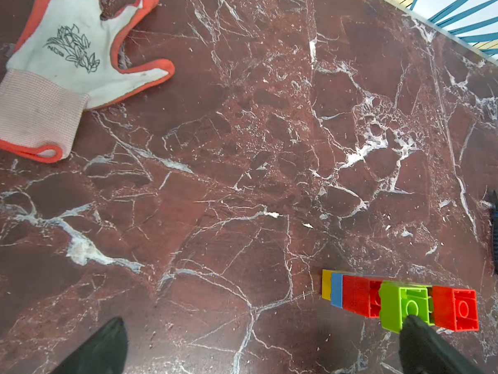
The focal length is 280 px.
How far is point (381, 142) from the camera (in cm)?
45.1
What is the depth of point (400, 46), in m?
0.52
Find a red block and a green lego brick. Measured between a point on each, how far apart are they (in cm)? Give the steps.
Red block: pixel (453, 301), depth ≈ 24.0 cm
Green lego brick: pixel (403, 301), depth ≈ 23.2 cm
Offset across the image ≈ 4.7 cm
Depth offset = 24.0 - 23.2 = 0.8 cm
Distance = √(offset across the image² + depth offset²) = √(4.7² + 0.8²) = 4.8 cm
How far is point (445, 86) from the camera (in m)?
0.56
